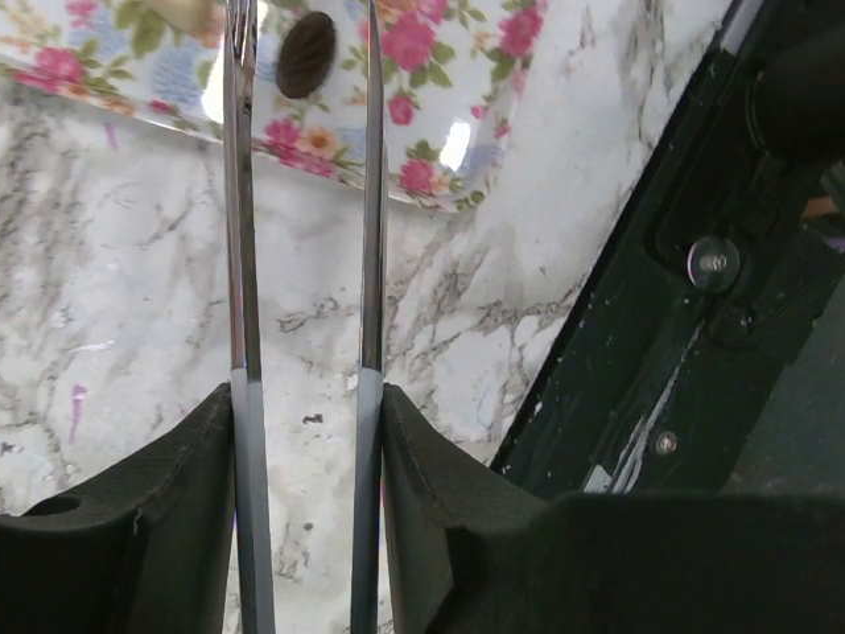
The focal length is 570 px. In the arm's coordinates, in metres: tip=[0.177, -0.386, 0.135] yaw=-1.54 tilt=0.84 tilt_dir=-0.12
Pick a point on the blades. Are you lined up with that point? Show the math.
Blades: pixel (239, 264)
Going straight down, the gripper lands at: (278, 352)
Gap right in the picture ≈ -0.018 m
Gap up in the picture ≈ 0.034 m
Picture right, in the arm's axes = (cos(yaw), sin(yaw)) = (cos(-1.54), sin(-1.54)) = (0.031, -1.000)
Picture up, in the arm's axes = (-sin(yaw), cos(yaw)) = (1.000, 0.031)
Move = gap right × picture right + gap up × picture up = -0.018 × (0.031, -1.000) + 0.034 × (1.000, 0.031) = (0.033, 0.019) m
Goal = tip + move = (0.177, -0.386) + (0.033, 0.019) = (0.210, -0.367) m
Distance to move = √(0.033² + 0.019²) = 0.038 m
Lined up (within 0.02 m)? 0.038 ≥ 0.02, so no
